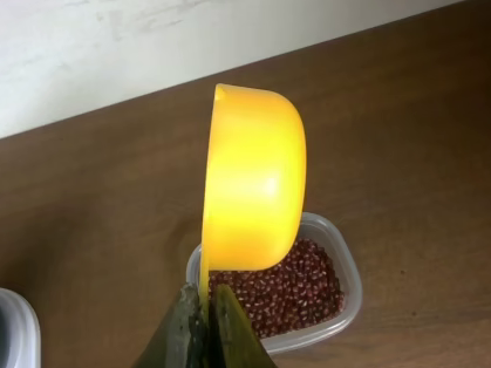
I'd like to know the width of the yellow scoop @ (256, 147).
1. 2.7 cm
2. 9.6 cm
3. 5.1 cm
1. 2.7 cm
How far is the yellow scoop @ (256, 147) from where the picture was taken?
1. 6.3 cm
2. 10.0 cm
2. 10.0 cm
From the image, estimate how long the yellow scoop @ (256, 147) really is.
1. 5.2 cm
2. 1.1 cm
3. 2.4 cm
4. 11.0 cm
1. 5.2 cm
